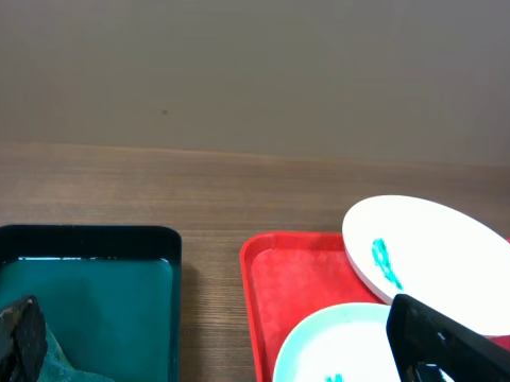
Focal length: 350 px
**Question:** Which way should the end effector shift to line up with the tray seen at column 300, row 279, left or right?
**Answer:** Right.

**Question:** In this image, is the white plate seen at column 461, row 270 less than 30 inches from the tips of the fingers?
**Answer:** Yes.

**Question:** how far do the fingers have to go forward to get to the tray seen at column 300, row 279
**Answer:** Approximately 20.2 centimeters.

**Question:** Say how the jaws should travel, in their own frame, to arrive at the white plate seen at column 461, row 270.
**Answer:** Right: 26.2 centimeters, then down: 16.4 centimeters, then forward: 22.2 centimeters.

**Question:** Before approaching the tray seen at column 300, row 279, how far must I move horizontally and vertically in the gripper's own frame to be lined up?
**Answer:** Right: 8.4 centimeters, then down: 15.9 centimeters.

